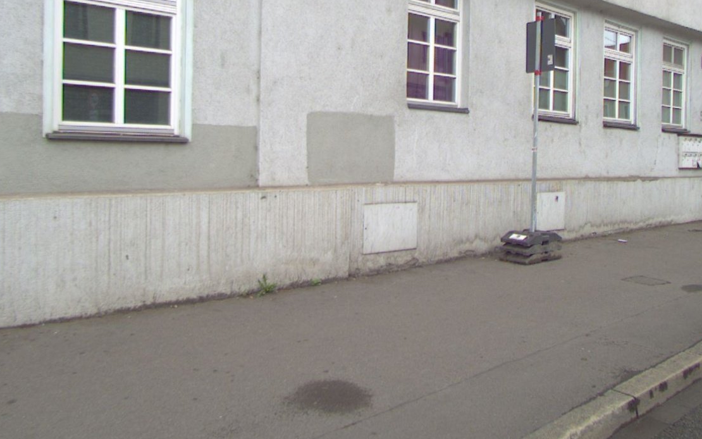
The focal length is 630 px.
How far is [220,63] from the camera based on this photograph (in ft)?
18.8

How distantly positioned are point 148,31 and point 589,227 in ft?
23.5

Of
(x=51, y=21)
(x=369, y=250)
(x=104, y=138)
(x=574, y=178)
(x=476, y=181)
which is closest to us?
(x=51, y=21)

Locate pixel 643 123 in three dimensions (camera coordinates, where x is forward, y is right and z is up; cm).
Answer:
(1073, 507, 160)

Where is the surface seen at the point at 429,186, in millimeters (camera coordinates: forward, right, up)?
(7381, 925, 377)

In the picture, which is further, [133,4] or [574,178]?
[574,178]

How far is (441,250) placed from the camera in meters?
7.59

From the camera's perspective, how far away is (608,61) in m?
10.3

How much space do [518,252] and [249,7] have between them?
14.1ft

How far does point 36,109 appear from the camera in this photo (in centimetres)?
480

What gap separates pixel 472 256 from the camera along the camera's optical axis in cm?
787

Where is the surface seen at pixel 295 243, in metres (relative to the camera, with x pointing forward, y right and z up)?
(6.18, -0.54, -0.22)

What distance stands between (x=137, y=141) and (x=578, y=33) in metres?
7.10

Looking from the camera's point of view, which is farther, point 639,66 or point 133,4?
point 639,66

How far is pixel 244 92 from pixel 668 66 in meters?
9.01

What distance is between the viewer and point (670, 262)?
306 inches

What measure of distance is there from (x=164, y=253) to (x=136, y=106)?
1240mm

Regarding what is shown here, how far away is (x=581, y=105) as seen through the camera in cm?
961

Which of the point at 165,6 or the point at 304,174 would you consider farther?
the point at 304,174

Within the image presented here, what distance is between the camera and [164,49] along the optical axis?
215 inches

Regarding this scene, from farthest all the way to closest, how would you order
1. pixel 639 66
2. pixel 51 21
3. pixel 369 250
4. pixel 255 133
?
pixel 639 66 > pixel 369 250 > pixel 255 133 > pixel 51 21

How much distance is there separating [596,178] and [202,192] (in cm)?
668

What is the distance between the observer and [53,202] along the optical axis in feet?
15.7
